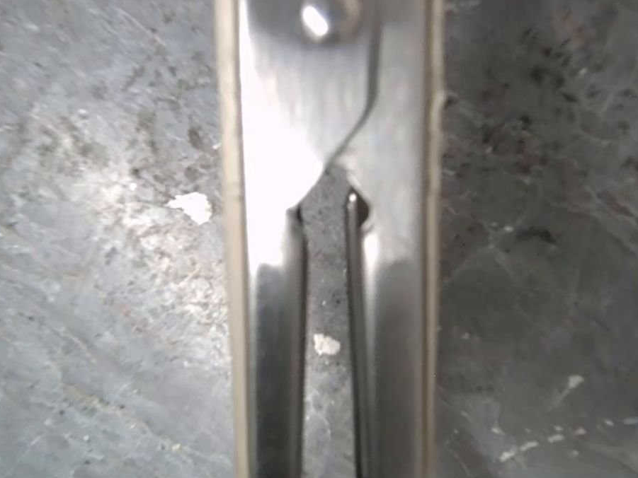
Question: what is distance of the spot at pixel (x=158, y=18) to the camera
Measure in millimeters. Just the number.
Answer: 118

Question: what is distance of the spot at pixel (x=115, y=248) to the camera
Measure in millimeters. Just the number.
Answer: 134

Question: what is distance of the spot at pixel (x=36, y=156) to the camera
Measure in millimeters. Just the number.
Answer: 130

